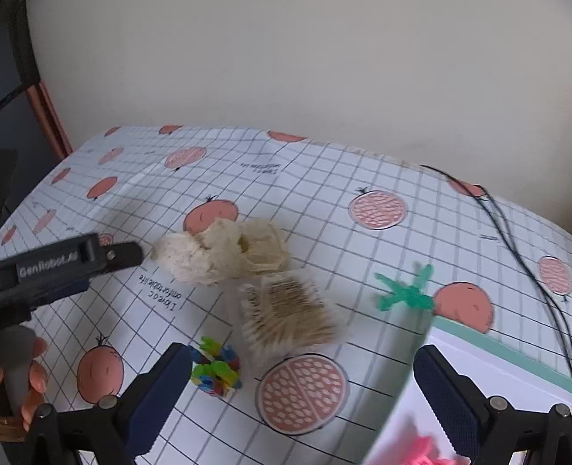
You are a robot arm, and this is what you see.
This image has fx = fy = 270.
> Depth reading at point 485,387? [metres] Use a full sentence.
From where the picture was taken, point 485,387 is about 0.144 meters away.
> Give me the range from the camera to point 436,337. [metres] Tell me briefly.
The depth at point 436,337 is 0.178 meters.
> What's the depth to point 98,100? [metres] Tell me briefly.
The range from the camera to point 98,100 is 0.655 meters.
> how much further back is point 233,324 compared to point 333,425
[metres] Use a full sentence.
The difference in camera distance, point 233,324 minus point 333,425, is 0.063 meters.
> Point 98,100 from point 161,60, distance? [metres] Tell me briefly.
The distance from point 98,100 to point 161,60 is 0.401 meters.
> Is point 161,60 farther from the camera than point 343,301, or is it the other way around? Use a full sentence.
When point 161,60 and point 343,301 are compared by camera distance, the farther is point 161,60.
